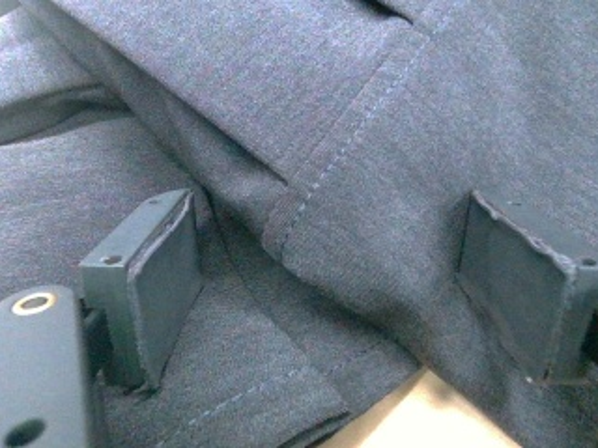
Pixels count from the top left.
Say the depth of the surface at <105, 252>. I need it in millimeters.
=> The camera is 80 millimeters from the surface at <105, 252>.
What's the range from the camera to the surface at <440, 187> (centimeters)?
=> That's 11.5 centimeters.
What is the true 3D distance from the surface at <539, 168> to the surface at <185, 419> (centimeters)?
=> About 12.3 centimeters, straight-line.
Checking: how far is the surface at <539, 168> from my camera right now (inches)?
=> About 4.9 inches from the camera.
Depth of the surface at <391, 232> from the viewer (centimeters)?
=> It's 11.0 centimeters away.
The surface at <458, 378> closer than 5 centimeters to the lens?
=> No.
